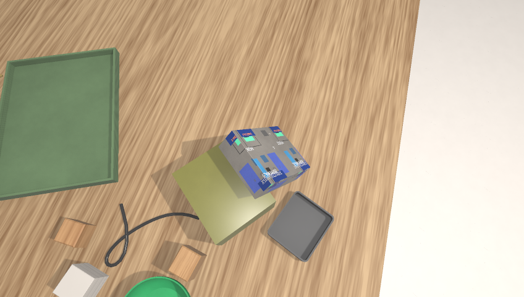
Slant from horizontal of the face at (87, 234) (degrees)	90 degrees
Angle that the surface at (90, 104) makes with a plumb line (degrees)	90 degrees
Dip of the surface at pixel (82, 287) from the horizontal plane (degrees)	0 degrees
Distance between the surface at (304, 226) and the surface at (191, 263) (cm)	15.0 centimeters
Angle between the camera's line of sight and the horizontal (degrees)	70 degrees
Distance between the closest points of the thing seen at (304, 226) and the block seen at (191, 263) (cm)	8.4 centimeters
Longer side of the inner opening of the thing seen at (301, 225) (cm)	6.7 centimeters
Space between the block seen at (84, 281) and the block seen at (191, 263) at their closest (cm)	8.5 centimeters
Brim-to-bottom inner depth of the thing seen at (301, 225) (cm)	1.0 centimeters
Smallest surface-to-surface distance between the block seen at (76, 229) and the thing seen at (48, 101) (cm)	4.4 centimeters
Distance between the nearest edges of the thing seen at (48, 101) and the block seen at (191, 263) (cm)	13.8 centimeters
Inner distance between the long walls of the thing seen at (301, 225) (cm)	5.9 centimeters
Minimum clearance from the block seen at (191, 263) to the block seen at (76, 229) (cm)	12.2 centimeters
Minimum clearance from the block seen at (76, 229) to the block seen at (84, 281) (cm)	1.9 centimeters
